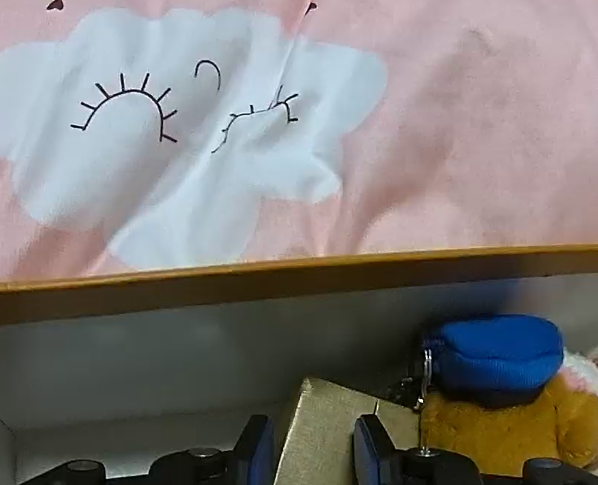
Camera-to-point at x=334, y=23 range? -> 31 centimetres.
How far is the point at x=334, y=23 located from the point at x=192, y=216? -> 15 centimetres.
How far do you reckon the point at x=495, y=26 is from the point at x=0, y=398? -> 30 centimetres.
distance from camera to the point at x=86, y=160? -> 25 centimetres.
Let me check the distance from the point at x=320, y=223 to the point at x=86, y=160. -> 12 centimetres.
Depth reading at the point at x=495, y=26? -> 29 centimetres.
does the point at x=0, y=398 sit further than 24 centimetres away from the lens
Return a boolean. -> False
Depth to the point at x=192, y=216, please. -> 26 centimetres.
